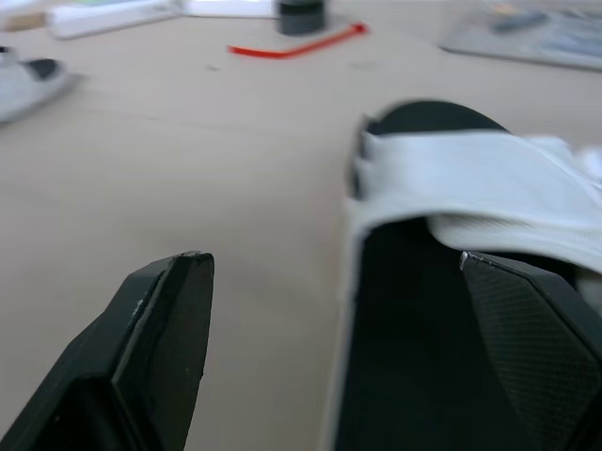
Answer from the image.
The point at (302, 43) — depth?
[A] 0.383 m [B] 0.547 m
[A]
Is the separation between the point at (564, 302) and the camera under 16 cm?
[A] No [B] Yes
[B]
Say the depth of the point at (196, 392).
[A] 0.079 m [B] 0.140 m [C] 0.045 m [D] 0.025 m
[A]
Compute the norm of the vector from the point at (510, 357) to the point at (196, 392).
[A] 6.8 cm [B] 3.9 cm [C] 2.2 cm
[A]
